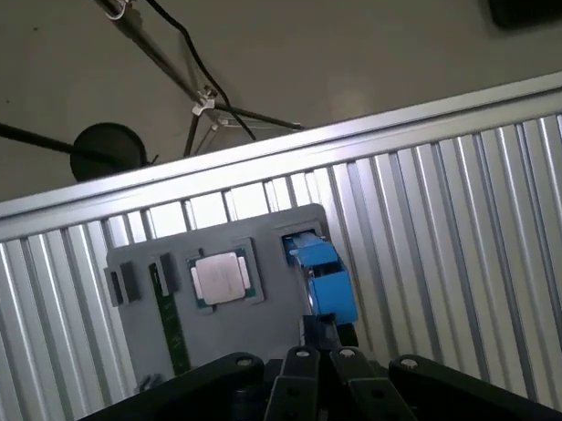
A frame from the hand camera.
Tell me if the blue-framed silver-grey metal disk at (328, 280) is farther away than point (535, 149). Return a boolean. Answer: false
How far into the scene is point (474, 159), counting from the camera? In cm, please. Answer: 33.3 centimetres
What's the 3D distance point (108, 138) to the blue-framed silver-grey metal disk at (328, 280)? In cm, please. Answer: 111.2 centimetres
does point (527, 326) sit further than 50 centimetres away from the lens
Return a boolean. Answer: false
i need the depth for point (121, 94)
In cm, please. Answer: 115.8 centimetres
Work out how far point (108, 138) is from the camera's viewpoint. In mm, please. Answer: 1108 millimetres
